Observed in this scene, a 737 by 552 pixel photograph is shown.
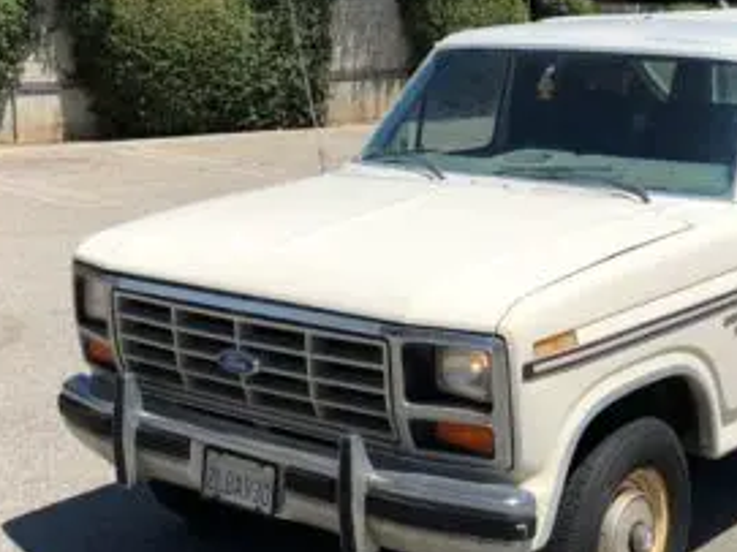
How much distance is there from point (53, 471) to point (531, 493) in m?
2.58

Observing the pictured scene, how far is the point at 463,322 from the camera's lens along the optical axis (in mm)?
3546

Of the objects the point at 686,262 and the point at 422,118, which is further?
the point at 422,118

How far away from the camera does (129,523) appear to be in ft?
16.8

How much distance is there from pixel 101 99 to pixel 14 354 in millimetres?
9766

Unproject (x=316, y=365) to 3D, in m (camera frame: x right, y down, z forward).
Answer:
(-0.13, 0.23, 3.85)

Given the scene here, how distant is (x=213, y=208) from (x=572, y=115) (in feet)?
4.17

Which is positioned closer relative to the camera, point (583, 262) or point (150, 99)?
point (583, 262)

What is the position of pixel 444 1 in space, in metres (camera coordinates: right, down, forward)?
(0.99, -3.60, 18.79)

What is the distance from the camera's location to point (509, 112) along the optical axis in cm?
515

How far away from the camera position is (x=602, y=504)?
383 cm

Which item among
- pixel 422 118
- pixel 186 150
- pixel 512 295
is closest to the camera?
pixel 512 295

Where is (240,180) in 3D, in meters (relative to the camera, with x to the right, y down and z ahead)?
(-1.18, -0.89, 13.69)

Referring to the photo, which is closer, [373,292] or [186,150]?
[373,292]

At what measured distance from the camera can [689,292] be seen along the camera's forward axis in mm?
4049

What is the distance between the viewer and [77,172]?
14.1m

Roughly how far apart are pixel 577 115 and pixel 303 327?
1.59 meters

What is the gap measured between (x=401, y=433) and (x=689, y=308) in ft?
3.07

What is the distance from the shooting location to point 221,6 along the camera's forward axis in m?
16.8

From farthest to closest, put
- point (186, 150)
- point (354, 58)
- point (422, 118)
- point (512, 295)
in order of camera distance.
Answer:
point (354, 58) > point (186, 150) > point (422, 118) > point (512, 295)

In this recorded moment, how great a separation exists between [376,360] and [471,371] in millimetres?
266

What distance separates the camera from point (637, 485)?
4047mm

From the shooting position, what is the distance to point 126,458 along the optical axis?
4317mm
